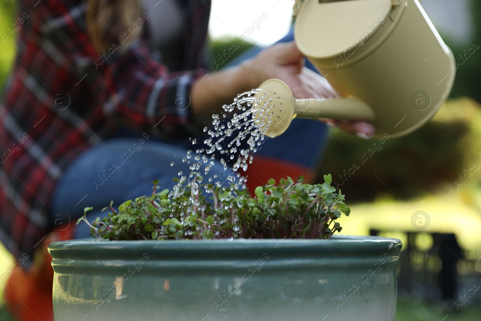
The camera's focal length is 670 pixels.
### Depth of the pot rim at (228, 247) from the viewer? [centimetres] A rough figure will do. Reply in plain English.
The distance between the lens and the pot rim at (228, 247) is 64 centimetres.

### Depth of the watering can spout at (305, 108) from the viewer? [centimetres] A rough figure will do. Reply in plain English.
The distance between the lens and the watering can spout at (305, 108) is 84 centimetres.

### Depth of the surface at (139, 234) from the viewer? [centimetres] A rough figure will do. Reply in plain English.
The distance between the lens and the surface at (139, 234) is 78 centimetres.

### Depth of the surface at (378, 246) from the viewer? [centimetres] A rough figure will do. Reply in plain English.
The distance between the lens and the surface at (378, 246) is 68 centimetres.

